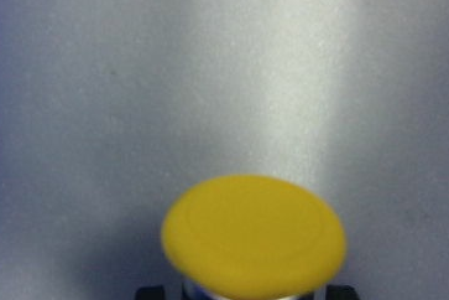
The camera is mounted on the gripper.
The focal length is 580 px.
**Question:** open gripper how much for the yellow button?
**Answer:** 4.1 cm

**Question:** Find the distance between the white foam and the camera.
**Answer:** 15.5 cm

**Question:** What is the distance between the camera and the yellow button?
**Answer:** 13.4 cm

